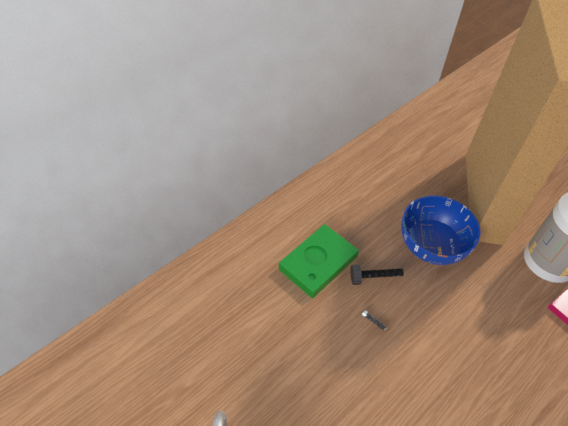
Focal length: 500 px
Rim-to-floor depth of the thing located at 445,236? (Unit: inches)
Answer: 1.3
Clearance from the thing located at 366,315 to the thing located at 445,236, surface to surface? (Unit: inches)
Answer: 3.7
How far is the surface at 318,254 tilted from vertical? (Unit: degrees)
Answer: 89
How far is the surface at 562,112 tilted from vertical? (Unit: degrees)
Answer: 0
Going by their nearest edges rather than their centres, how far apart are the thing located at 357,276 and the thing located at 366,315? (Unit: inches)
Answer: 1.3
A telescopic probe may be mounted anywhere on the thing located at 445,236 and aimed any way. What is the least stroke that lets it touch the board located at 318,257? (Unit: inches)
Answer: 2.2
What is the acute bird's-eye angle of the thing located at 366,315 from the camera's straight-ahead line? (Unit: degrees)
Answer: 50
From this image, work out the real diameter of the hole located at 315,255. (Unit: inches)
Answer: 1.1
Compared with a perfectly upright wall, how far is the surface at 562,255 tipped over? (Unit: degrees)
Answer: 0
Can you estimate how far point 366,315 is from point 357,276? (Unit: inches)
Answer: 1.8
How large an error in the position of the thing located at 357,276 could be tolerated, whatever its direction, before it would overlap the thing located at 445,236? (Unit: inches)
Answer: 1.0
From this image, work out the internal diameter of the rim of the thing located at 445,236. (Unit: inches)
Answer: 3.5
